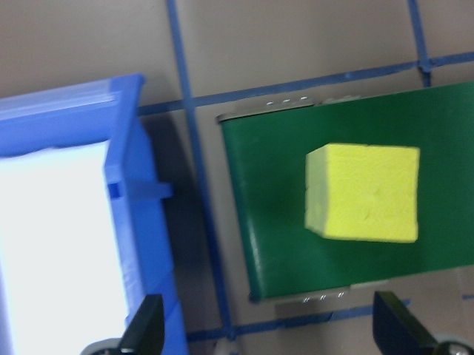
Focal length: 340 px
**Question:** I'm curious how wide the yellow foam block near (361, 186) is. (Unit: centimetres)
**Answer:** 7.8

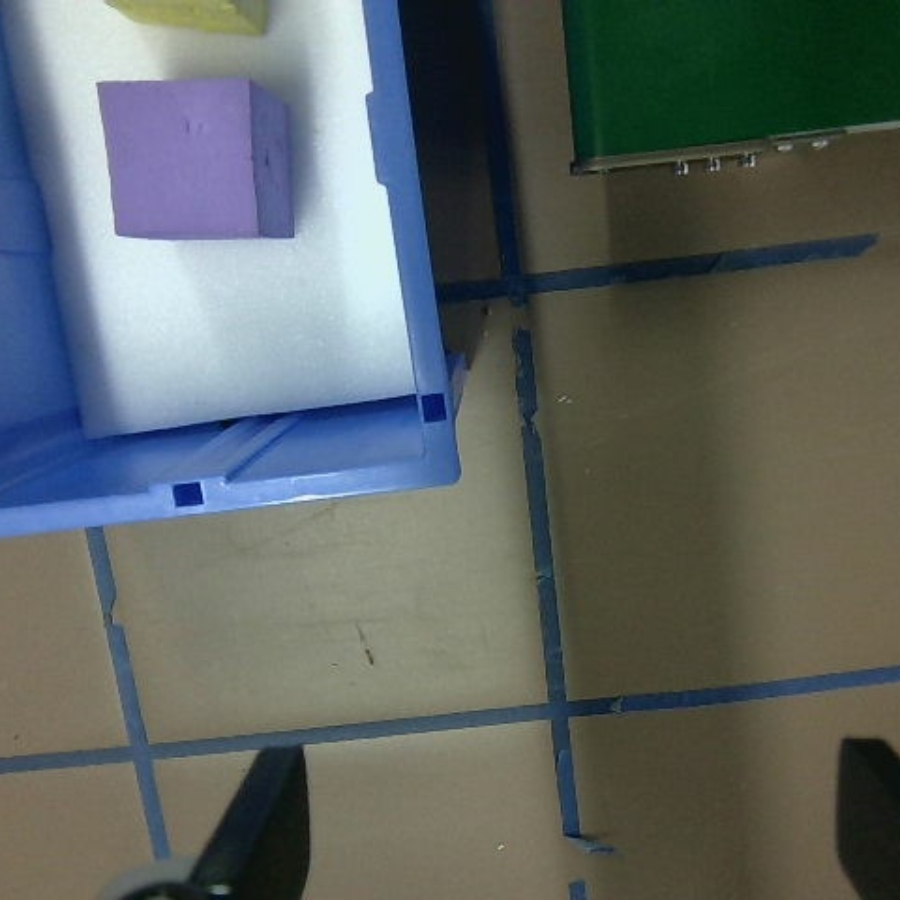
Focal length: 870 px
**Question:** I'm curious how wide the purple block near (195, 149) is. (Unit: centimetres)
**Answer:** 7.3

